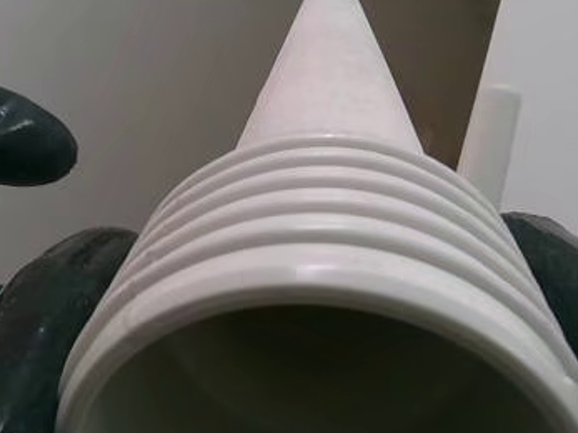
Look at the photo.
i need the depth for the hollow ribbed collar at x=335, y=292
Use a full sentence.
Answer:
The hollow ribbed collar at x=335, y=292 sits 52 mm from the camera.
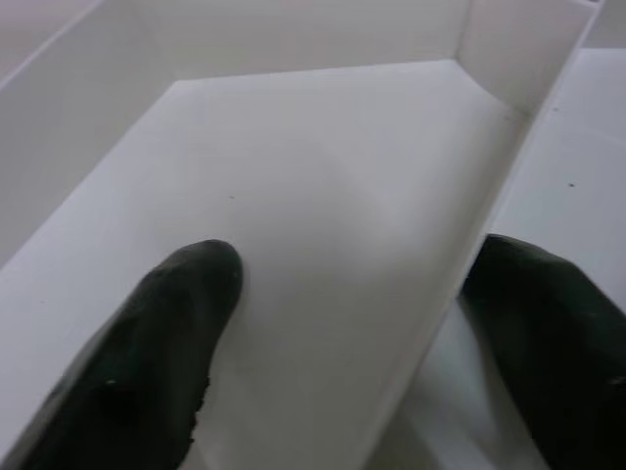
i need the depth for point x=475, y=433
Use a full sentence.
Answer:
Point x=475, y=433 sits 78 mm from the camera.
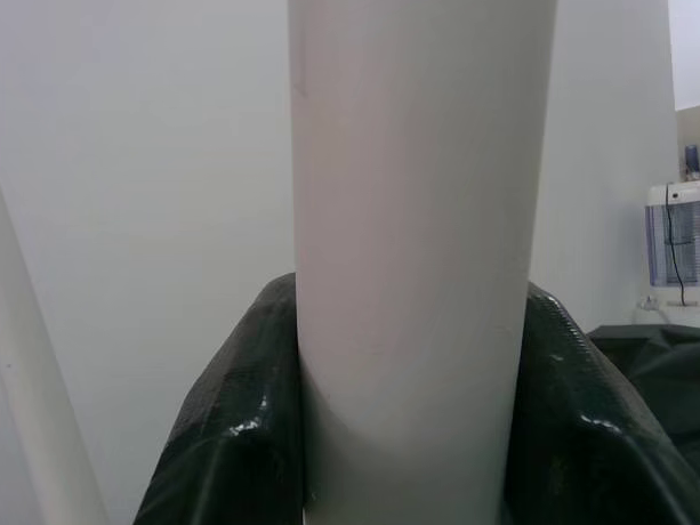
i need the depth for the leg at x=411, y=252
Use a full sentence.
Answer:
The leg at x=411, y=252 sits 57 mm from the camera.
